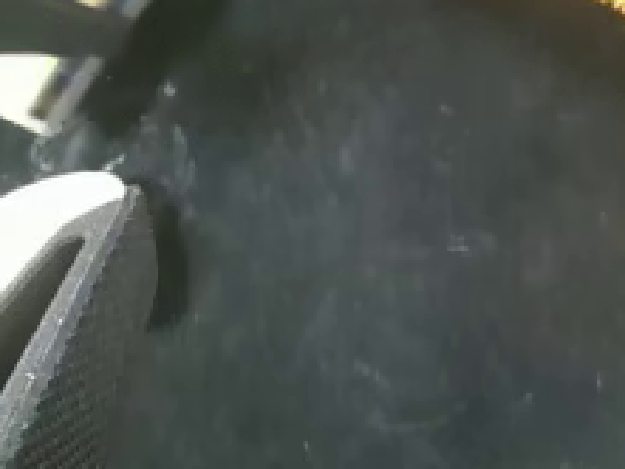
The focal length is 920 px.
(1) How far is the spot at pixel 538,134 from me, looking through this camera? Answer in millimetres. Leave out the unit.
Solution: 295
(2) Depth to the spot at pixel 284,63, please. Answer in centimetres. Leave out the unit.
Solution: 34.1
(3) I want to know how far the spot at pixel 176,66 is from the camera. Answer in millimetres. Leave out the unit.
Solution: 361
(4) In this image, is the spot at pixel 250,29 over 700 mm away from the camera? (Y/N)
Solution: N
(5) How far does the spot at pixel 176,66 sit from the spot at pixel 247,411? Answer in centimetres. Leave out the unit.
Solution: 13.5
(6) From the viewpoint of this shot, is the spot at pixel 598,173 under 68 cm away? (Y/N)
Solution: Y
